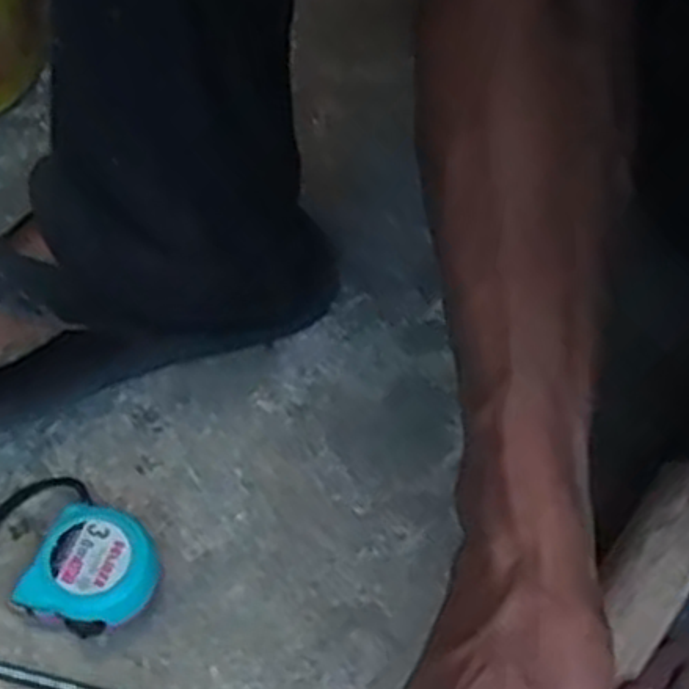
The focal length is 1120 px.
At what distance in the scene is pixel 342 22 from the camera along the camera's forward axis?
73.5 cm

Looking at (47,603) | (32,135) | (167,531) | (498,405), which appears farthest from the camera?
(32,135)

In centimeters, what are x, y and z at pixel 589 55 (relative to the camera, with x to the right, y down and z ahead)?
(8.0, -9.4, 38.7)

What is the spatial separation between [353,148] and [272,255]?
0.574 ft

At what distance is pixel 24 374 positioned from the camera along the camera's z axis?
0.542m

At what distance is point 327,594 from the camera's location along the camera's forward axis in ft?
1.794

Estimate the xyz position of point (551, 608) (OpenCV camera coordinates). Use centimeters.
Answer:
(6.4, 8.3, 34.8)

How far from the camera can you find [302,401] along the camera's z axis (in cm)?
60.2

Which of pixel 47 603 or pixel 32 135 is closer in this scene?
pixel 47 603

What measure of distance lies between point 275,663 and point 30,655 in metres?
0.119

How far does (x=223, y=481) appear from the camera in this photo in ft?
1.880

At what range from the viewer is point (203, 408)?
595 mm

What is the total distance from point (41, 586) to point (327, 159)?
32.8cm

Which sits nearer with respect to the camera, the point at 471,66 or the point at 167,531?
the point at 471,66

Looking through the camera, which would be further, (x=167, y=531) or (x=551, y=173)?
(x=167, y=531)

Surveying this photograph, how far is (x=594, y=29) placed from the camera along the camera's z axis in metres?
0.387

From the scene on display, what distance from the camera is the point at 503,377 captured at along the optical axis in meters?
0.370

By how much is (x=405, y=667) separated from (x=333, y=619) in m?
0.042

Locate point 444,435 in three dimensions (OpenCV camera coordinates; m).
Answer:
(0.053, 0.049, 0.595)

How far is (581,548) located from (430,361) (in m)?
0.272

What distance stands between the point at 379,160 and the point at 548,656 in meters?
0.420

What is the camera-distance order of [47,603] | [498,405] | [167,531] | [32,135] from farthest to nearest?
[32,135], [167,531], [47,603], [498,405]

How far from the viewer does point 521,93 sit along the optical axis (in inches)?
14.76
